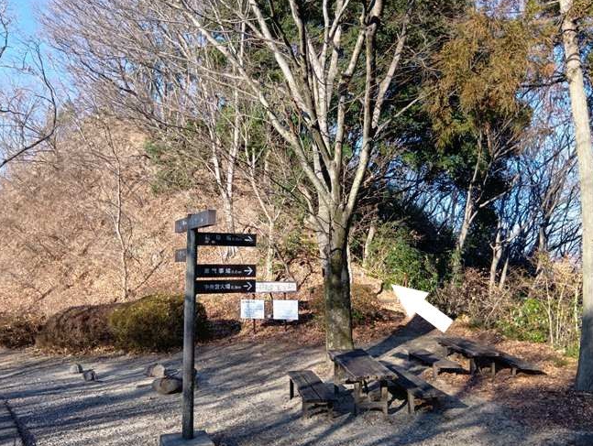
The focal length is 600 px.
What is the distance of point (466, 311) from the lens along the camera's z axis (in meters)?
15.3

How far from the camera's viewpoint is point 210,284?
253 inches

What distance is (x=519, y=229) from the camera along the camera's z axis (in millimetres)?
22000

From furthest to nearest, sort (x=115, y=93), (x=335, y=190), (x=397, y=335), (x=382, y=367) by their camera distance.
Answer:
(x=115, y=93) > (x=397, y=335) > (x=335, y=190) > (x=382, y=367)

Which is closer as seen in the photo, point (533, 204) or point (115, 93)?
point (115, 93)

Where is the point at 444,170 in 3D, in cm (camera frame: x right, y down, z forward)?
(466, -165, 1894)

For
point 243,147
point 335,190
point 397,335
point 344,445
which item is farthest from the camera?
point 243,147

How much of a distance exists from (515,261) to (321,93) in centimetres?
1506

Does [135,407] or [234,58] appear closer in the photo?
[135,407]

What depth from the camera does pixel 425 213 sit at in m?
23.7

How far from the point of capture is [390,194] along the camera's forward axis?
1885cm

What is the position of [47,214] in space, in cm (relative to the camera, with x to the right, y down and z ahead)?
(-1101, -37, 2652)

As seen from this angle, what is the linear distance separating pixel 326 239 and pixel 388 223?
27.0 ft

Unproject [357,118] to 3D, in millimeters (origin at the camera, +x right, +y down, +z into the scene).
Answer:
(1744, -2968, 17000)

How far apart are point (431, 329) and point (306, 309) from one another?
3.40 meters

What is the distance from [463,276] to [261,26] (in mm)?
9575

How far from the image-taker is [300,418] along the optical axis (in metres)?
7.32

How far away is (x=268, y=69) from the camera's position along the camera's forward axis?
646 inches

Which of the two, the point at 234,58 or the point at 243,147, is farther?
the point at 243,147

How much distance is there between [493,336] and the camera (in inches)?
503

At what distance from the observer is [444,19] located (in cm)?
1456

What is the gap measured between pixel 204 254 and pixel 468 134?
10.5 m

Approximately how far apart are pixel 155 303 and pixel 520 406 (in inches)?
324
